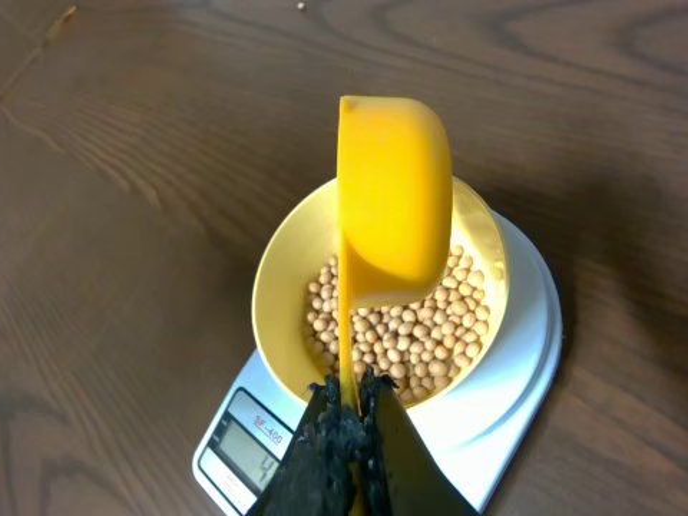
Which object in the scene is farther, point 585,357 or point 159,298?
point 159,298

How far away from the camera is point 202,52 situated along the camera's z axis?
20.23 inches

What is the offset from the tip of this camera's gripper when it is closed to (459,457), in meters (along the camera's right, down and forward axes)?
(0.054, 0.058, 0.119)

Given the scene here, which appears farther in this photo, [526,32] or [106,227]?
[106,227]

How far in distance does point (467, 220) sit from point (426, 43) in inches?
8.80

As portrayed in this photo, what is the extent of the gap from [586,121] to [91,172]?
0.479 metres

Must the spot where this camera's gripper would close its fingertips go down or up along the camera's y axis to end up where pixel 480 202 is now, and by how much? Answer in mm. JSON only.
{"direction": "up", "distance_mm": 57}

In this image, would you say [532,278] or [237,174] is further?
[237,174]

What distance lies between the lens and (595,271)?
24.6 centimetres

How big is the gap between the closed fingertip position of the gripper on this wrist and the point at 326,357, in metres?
0.137

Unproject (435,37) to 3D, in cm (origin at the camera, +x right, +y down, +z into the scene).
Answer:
(7.3, -17.6, 37.1)

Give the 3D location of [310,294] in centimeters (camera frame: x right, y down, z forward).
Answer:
(-1.8, 1.9, 24.7)

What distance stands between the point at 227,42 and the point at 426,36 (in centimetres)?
23.7

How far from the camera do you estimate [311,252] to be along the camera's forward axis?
24.7 cm

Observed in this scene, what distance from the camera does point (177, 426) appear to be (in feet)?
1.035

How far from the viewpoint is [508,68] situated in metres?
0.327

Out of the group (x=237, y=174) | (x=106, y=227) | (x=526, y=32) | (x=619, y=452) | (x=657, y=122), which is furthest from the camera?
(x=106, y=227)

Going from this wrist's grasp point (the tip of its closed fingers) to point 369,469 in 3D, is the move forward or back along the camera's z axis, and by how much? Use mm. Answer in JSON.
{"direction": "back", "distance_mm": 28}

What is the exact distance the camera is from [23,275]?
474 mm

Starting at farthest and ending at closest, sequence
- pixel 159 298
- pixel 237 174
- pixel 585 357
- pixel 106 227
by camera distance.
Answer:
pixel 106 227
pixel 237 174
pixel 159 298
pixel 585 357

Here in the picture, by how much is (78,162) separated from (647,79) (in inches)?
21.56

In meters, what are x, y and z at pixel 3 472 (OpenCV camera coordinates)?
(-0.273, 0.172, 0.368)

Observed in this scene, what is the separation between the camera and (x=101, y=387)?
0.361m

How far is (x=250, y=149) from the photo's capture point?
406 mm

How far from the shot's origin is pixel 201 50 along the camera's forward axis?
517 mm

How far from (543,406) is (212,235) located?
271 millimetres

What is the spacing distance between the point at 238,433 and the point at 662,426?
0.706 ft
